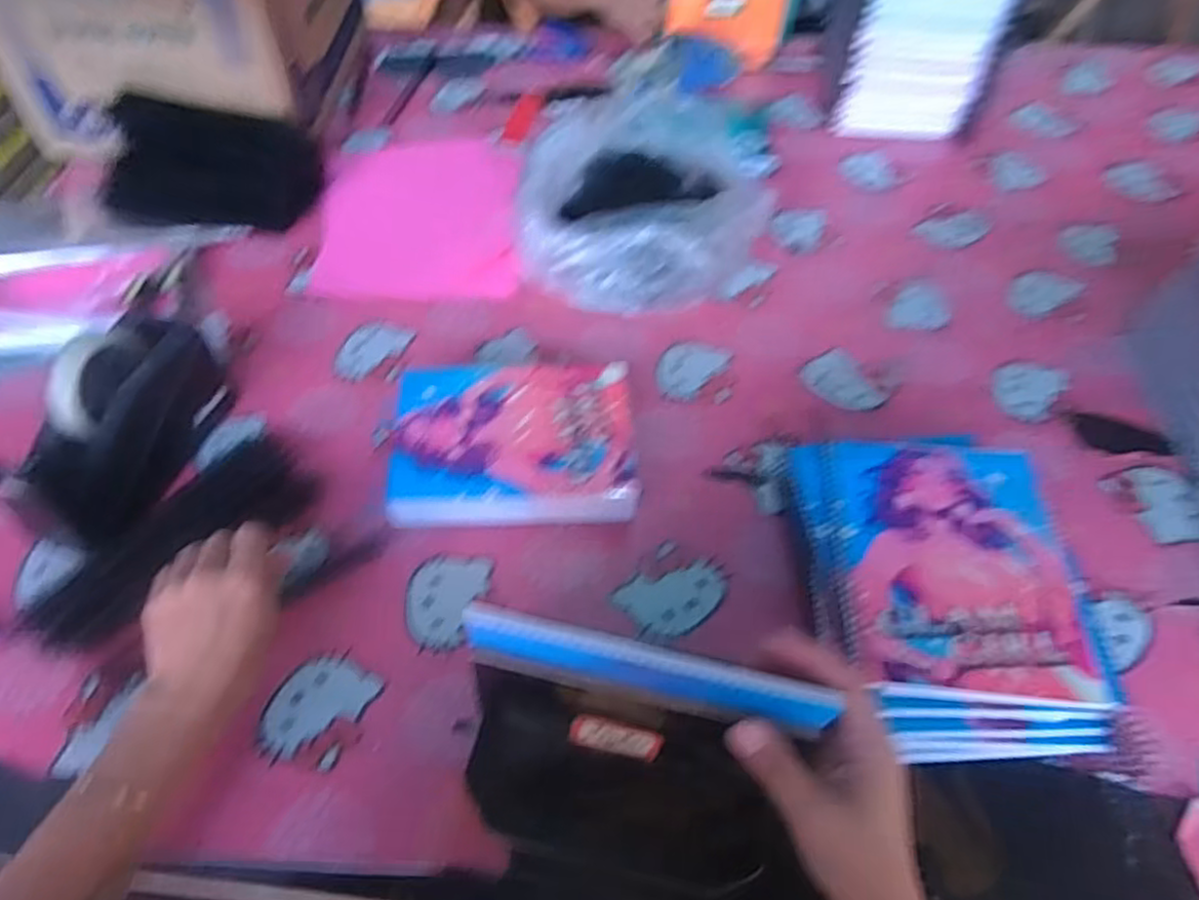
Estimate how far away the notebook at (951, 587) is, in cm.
49.9
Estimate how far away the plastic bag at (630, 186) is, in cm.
77.6
